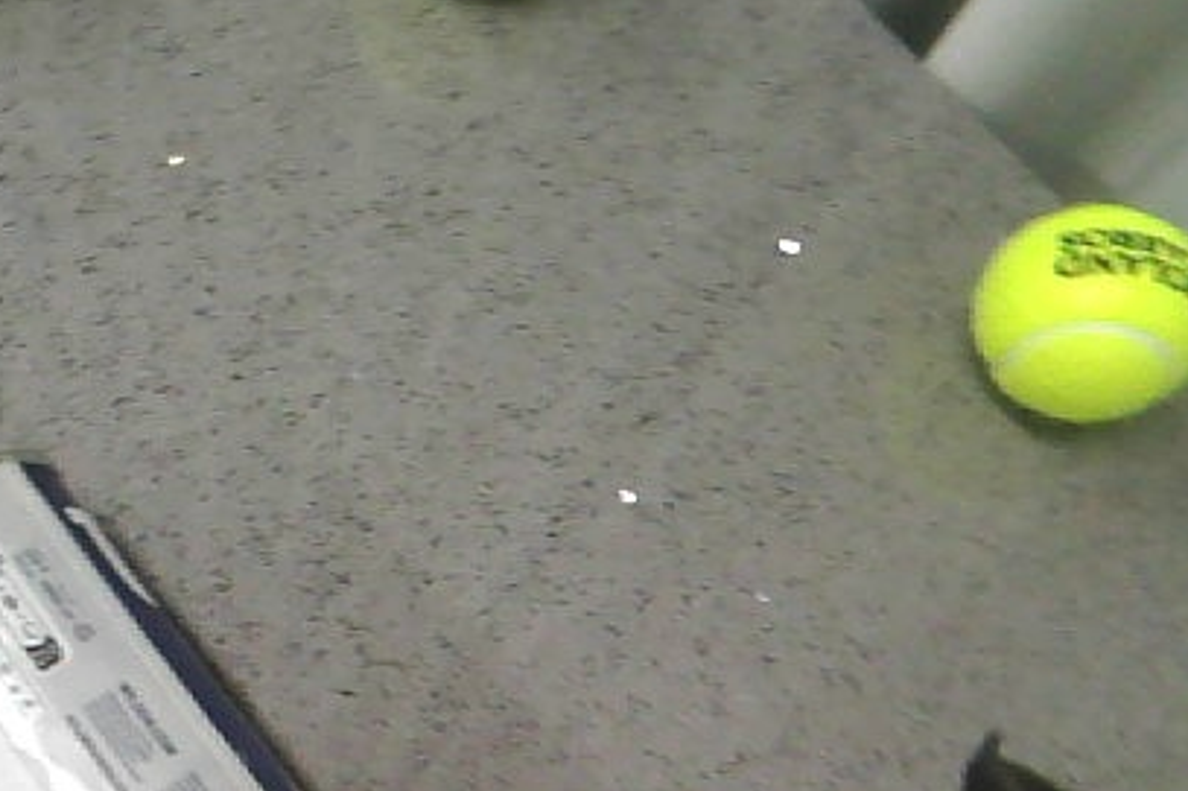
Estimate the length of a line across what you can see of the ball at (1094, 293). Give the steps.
Real size ≈ 6.5 cm
Endpoints: (1094, 205), (1094, 421)
Size in the image = 421 − 205 = 216 px
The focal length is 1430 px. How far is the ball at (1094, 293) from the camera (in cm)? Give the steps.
Distance = focal length × real size ÷ size in the image = 1430 × 6.5 ÷ 216 = 43.0 cm
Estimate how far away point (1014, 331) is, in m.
0.432
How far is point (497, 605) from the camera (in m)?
0.413
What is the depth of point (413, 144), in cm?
47.8
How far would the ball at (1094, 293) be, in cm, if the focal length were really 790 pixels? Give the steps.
Distance = focal length × real size ÷ size in the image = 790 × 6.5 ÷ 216 = 23.8 cm
